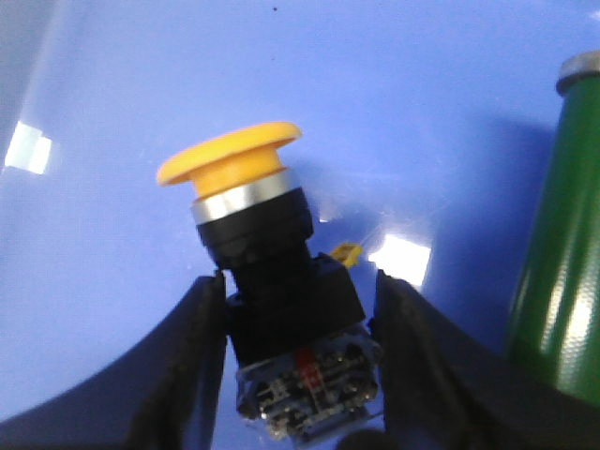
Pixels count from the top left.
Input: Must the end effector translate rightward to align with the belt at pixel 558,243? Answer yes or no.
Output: Yes.
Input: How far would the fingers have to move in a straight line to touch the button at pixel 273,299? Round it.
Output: Estimated at 0.02 meters.
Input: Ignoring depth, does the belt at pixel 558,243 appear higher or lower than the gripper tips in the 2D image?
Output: The belt at pixel 558,243 is higher in the 2D image.
